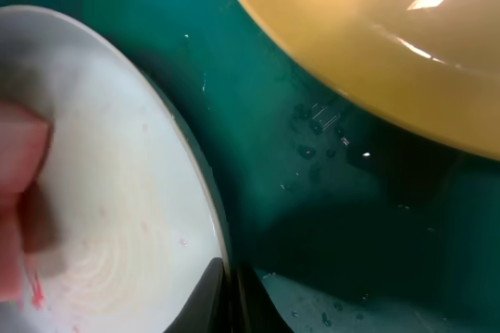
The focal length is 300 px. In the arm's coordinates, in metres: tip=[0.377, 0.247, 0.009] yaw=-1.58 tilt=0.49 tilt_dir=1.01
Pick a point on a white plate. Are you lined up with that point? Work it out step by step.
White plate: pixel (113, 276)
Going straight down, the gripper lands at: (243, 257)
Offset right in the picture ≈ -0.059 m
Offset up in the picture ≈ -0.021 m
Picture right, in the arm's axes = (cos(yaw), sin(yaw)) = (cos(-1.58), sin(-1.58)) = (-0.009, -1.000)
Picture up, in the arm's axes = (-sin(yaw), cos(yaw)) = (1.000, -0.009)
Move = offset right * picture right + offset up * picture up = -0.059 * (-0.009, -1.000) + (-0.021) * (1.000, -0.009) = (-0.020, 0.059) m
Target = tip + move = (0.377, 0.247) + (-0.020, 0.059) = (0.357, 0.306) m
Distance to move = sqrt((-0.020)^2 + 0.059^2) = 0.062 m
Lined up (within 0.02 m)? 0.062 >= 0.02, so no
